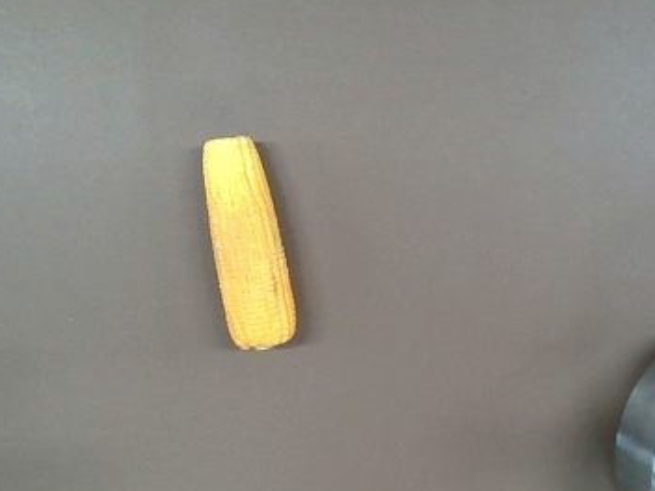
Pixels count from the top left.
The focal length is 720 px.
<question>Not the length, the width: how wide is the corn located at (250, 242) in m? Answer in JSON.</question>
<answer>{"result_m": 0.050}</answer>
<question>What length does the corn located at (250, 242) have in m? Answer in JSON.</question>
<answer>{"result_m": 0.151}</answer>
